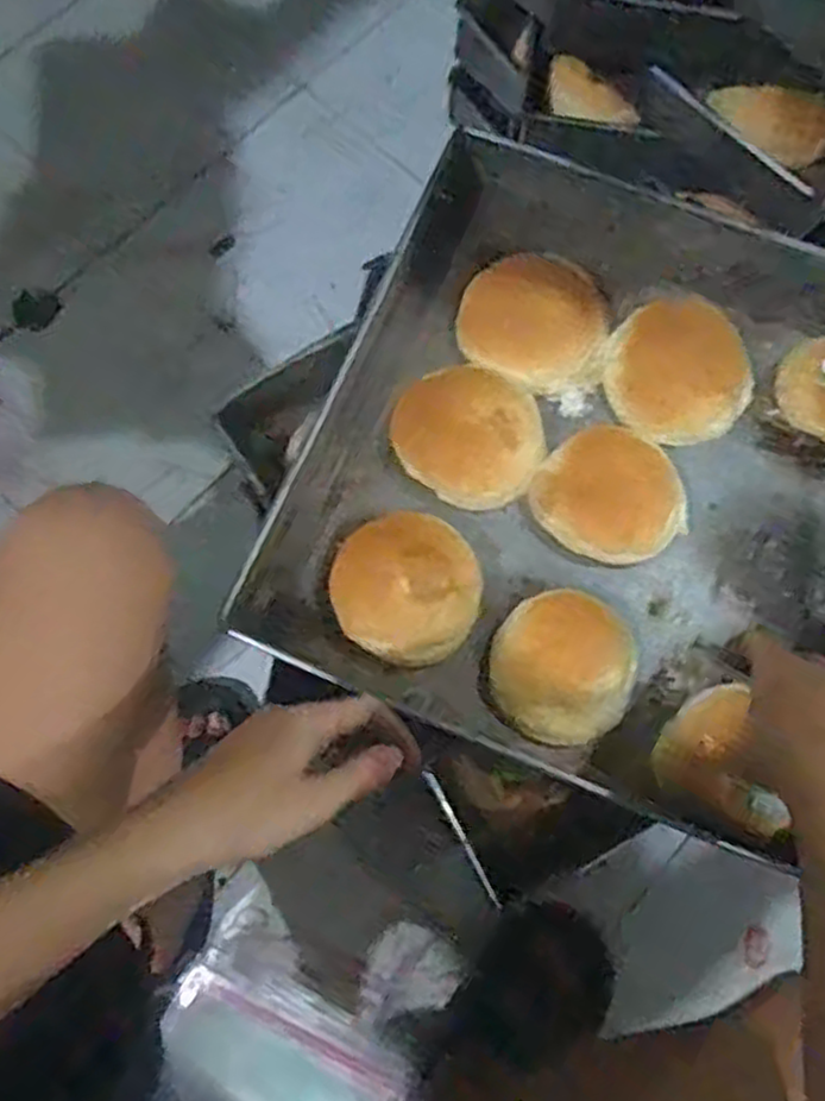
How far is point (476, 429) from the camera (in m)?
0.574
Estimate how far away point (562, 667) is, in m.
0.540
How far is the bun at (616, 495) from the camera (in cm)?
59.4
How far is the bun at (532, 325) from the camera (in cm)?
63.0
